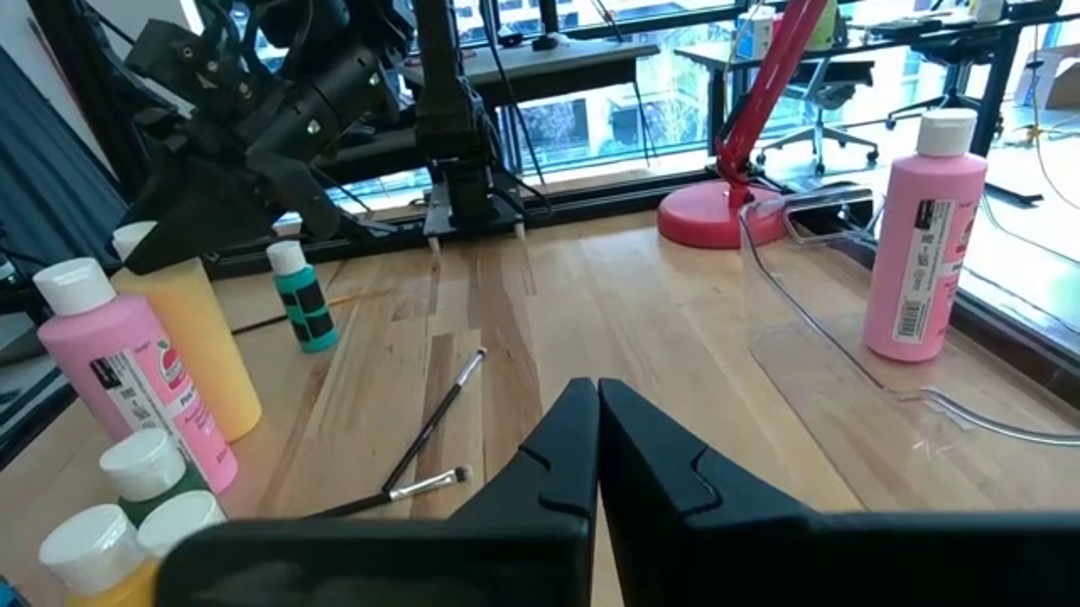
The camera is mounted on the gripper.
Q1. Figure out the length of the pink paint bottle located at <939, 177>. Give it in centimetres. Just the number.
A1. 16.4

